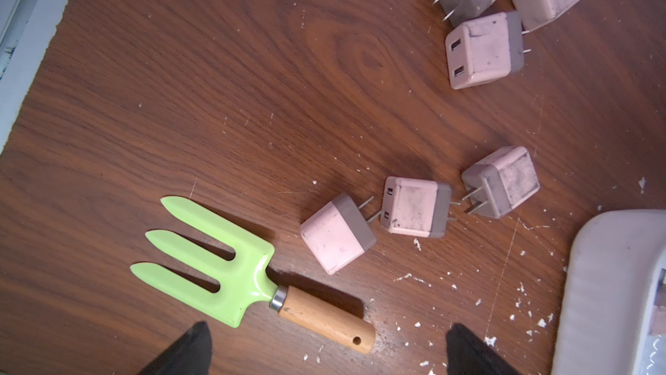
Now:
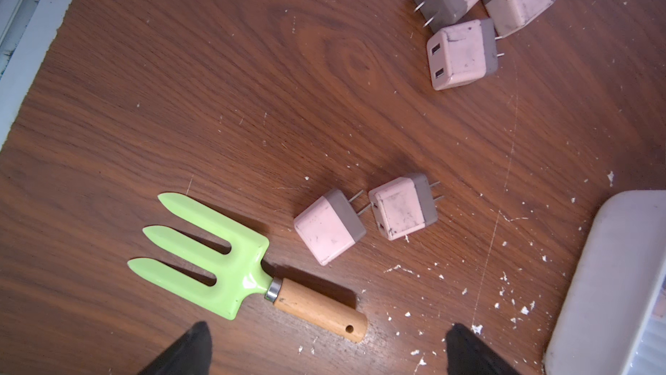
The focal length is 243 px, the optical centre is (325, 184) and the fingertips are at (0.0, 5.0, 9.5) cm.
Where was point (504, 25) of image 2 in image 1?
[531, 18]
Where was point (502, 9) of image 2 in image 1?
[530, 1]
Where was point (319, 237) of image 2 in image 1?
[326, 246]
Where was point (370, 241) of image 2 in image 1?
[379, 248]
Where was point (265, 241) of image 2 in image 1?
[271, 248]
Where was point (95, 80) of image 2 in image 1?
[96, 79]
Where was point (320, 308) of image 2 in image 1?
[326, 319]
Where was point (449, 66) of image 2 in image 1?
[471, 63]
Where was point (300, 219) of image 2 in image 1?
[307, 226]
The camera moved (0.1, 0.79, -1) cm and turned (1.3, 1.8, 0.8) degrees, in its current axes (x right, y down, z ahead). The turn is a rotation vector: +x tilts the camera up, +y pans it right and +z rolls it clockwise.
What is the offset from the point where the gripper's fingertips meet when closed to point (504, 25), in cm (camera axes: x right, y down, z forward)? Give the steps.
Same point in image 1: (531, 18)
Lens distortion: small
Corrected for the turn = (531, 18) rotated by (-1.3, -1.8, -0.8) degrees = (513, 27)
Disparity in x = 513 − 504 = 9 px, too small to triangulate
Depth by eye ≈ 21.0 cm
Right of the camera ≈ 15.5 cm
Down from the camera ≈ -13.0 cm
From the fingertips = (right, down, depth) − fingertips = (15.5, -13.0, 21.0) − (0.0, 5.0, 9.5) = (15.5, -18.0, 11.5) cm
If I closed now, would that point be between the fingertips? no
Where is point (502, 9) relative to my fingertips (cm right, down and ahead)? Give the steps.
Same point in image 1: (530, 1)
Lens distortion: small
Corrected for the turn = (530, 1) rotated by (-1.3, -1.8, -0.8) degrees = (512, 11)
Disparity in x = 512 − 502 = 10 px
Pixels from centre = 512 − 325 = 187 px
Depth = (focal length × move right − pixels from centre × move ahead) / disparity = (243 × 0.1 − 187 × (-1)) / 10 = (24.3 − (-187)) / 10 = 211.3 / 10 = 21.1 cm
Right of the camera ≈ 15.4 cm
Down from the camera ≈ -14.3 cm
From the fingertips = (right, down, depth) − fingertips = (15.4, -14.3, 21.1) − (0.0, 5.0, 9.5) = (15.4, -19.3, 11.6) cm
If I closed now, would that point be between the fingertips? no
